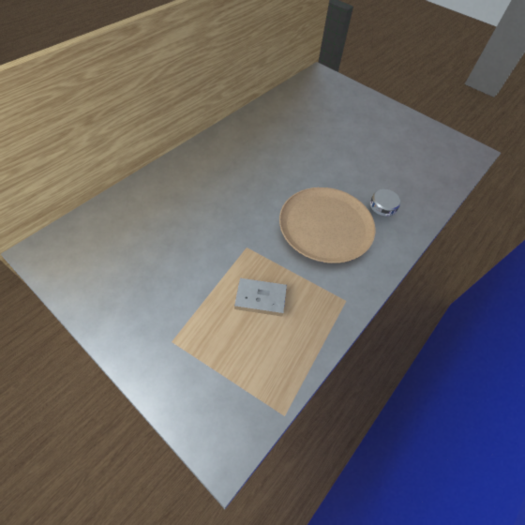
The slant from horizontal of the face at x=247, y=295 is 1 deg.
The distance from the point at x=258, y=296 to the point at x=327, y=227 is 31.1 centimetres.
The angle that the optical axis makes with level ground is 57 deg.
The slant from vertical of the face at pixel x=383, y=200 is 90 deg.
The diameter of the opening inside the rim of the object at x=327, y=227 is 26.9 centimetres.
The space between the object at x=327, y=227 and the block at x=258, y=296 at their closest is 10.6 centimetres.
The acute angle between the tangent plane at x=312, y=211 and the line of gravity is 90 deg.
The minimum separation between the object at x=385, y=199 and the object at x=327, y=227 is 2.5 centimetres.
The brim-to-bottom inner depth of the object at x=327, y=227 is 1.5 centimetres.
